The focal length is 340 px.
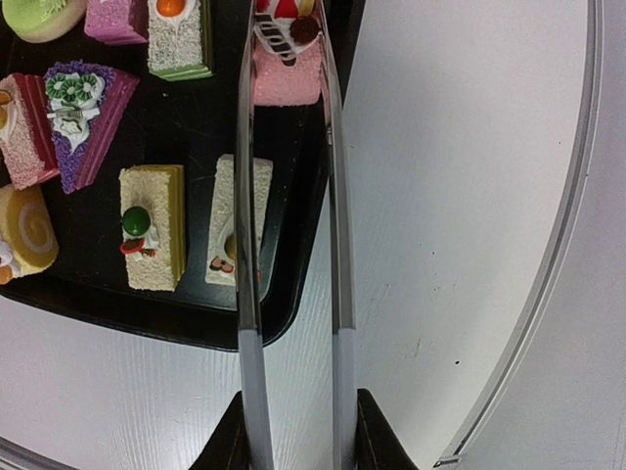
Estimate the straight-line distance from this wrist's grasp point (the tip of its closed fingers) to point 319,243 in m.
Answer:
0.122

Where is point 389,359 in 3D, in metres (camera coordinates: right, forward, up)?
(0.063, 0.238, -0.094)

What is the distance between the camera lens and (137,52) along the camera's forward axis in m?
0.160

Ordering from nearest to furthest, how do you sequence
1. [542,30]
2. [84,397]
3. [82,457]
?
[542,30] → [84,397] → [82,457]

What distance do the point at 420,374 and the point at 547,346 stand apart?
0.459ft

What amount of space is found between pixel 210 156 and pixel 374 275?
12.6 cm

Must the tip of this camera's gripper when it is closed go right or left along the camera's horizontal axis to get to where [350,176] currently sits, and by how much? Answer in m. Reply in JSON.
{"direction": "right", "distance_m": 0.027}

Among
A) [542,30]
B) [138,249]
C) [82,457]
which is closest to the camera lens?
[138,249]

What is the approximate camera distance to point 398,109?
0.608ft

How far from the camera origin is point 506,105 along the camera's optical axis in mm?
190

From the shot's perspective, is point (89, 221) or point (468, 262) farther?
point (468, 262)

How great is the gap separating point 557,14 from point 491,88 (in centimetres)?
10.4

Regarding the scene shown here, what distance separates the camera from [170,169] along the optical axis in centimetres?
16.0

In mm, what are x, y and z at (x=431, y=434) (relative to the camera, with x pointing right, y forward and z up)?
(123, 275, -195)

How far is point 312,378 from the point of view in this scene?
0.236 m

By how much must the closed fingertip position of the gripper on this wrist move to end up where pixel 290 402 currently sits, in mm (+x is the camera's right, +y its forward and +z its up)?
(-11, 149, -79)

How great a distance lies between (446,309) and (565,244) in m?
0.146

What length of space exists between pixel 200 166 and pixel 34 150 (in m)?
0.099

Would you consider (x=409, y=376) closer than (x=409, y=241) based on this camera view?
No

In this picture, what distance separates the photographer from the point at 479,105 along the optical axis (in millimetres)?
188

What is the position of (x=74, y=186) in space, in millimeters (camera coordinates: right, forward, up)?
(-126, 153, 27)

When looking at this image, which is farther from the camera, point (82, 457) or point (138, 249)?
point (82, 457)

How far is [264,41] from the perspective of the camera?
0.112 metres

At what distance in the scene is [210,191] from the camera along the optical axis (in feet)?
0.620

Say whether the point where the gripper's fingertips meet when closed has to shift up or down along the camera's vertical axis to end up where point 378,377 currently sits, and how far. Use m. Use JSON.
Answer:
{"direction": "down", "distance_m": 0.058}

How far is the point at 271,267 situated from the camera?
0.682 feet

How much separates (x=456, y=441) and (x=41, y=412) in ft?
1.473
